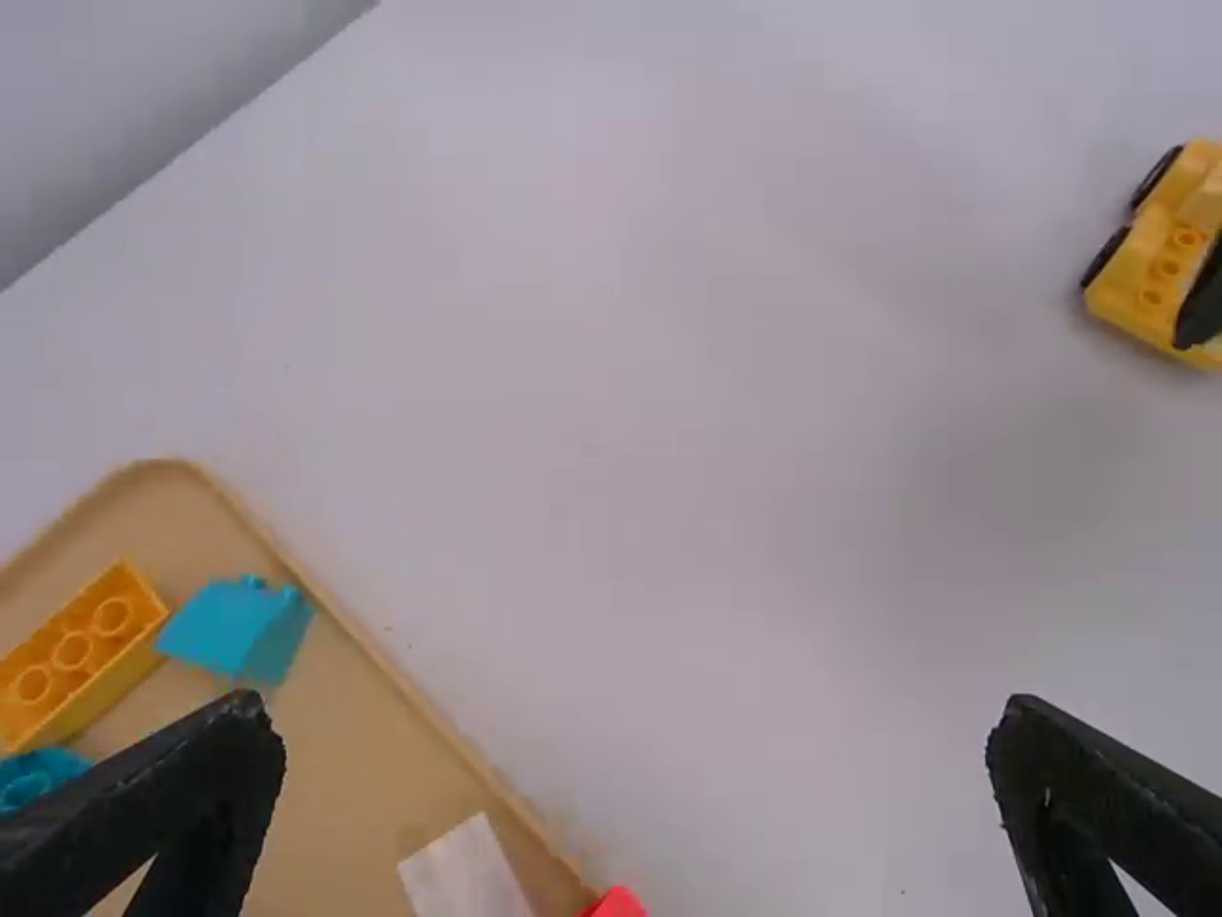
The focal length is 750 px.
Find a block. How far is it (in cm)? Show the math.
Position in the image: (86, 658)
Edge pixels: (44, 627), (111, 705)
Span in pixels = √((111 − 44)² + (705 − 627)²) = 103 px
Real span ≈ 3.7 cm
Depth = focal length × real span / span in pixels = 750 × 3.7 / 103 = 26.9 cm
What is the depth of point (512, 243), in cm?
33.5
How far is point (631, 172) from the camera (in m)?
0.344
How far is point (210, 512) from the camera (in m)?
0.298
